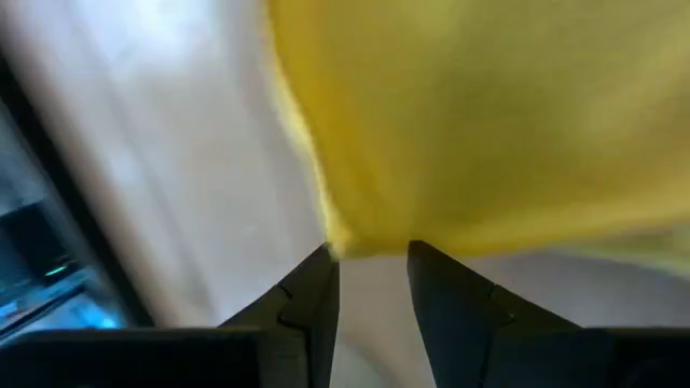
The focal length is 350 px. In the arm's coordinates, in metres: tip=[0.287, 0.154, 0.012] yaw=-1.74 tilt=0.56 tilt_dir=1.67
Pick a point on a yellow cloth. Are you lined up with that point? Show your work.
Yellow cloth: pixel (494, 111)
Going straight down, the gripper lands at: (403, 229)
Error right in the image ≈ 0.023 m
Error up in the image ≈ 0.044 m
Image right, in the arm's axes = (cos(yaw), sin(yaw)) = (cos(-1.74), sin(-1.74)) = (-0.168, -0.986)
Image up, in the arm's axes = (-sin(yaw), cos(yaw)) = (0.986, -0.168)
Move = error right × image right + error up × image up = 0.023 × (-0.168, -0.986) + 0.044 × (0.986, -0.168) = (0.040, -0.030) m
Goal = tip + move = (0.287, 0.154) + (0.040, -0.030) = (0.327, 0.124) m
Length of the move = √(0.040² + (-0.030)²) = 0.050 m
Lined up (within 0.02 m)? 0.050 ≥ 0.02, so no
